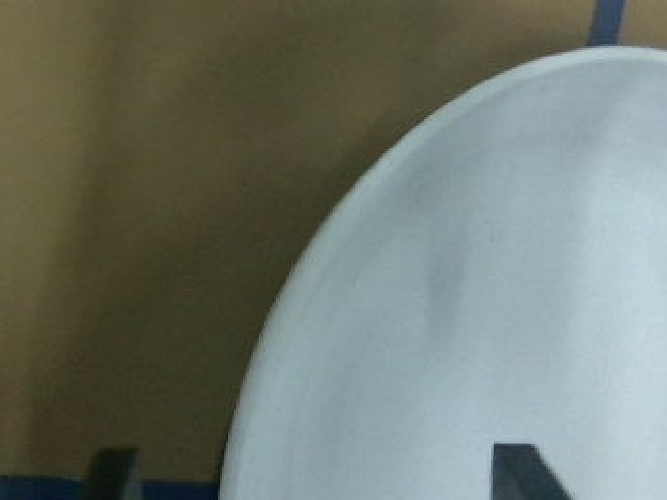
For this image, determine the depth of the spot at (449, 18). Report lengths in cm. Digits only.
21.8
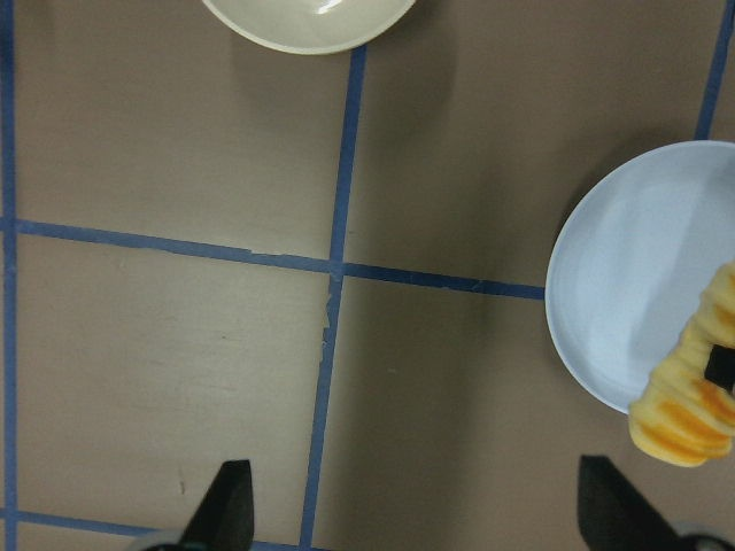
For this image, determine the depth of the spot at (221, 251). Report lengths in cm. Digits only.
39.0
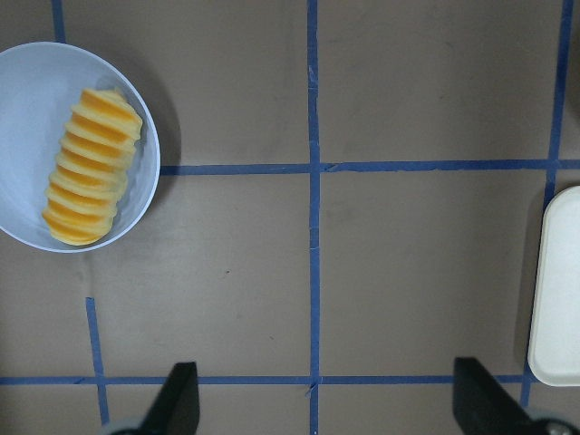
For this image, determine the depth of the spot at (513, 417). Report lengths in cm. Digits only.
11.0
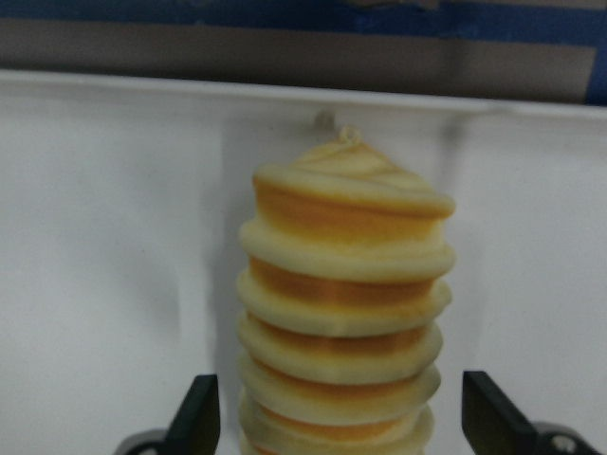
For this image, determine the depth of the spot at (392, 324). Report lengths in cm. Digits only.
11.9
